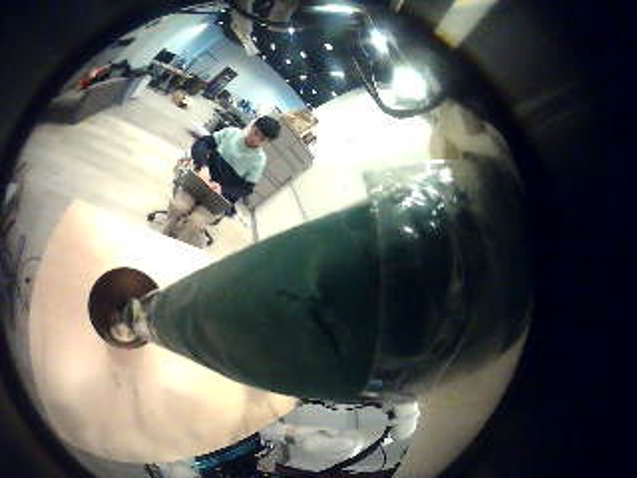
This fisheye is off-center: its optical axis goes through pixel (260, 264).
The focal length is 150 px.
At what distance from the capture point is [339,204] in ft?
4.38

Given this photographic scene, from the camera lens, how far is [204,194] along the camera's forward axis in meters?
0.79

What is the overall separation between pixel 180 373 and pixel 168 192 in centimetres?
165.6

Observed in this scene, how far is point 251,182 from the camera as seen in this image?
1.11 m

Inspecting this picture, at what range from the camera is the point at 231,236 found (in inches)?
73.82

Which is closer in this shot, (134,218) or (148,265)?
(148,265)

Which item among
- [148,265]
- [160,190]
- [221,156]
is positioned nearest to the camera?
[148,265]

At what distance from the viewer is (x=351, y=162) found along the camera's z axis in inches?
52.22

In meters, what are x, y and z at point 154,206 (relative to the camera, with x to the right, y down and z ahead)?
(-1.007, -0.550, 1.134)

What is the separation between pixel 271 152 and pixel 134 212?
5.479 feet

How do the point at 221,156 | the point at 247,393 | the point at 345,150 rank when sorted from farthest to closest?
the point at 345,150, the point at 221,156, the point at 247,393

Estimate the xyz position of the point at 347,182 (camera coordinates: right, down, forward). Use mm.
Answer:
(902, -885, 1322)

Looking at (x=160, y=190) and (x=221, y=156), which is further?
(x=160, y=190)

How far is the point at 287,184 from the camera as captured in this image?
6.526 feet

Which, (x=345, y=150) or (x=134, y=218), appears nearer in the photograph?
(x=134, y=218)

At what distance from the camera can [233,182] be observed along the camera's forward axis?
107.3 cm

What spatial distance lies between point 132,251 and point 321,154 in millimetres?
2346

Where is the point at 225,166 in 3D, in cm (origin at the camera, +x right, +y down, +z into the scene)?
(-28.5, -77.0, 100.8)

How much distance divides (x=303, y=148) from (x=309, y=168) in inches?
11.86

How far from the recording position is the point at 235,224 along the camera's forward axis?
2054 millimetres

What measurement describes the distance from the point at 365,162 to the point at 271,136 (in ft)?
3.75

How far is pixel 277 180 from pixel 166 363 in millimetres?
2300

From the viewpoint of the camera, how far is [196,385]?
0.35m
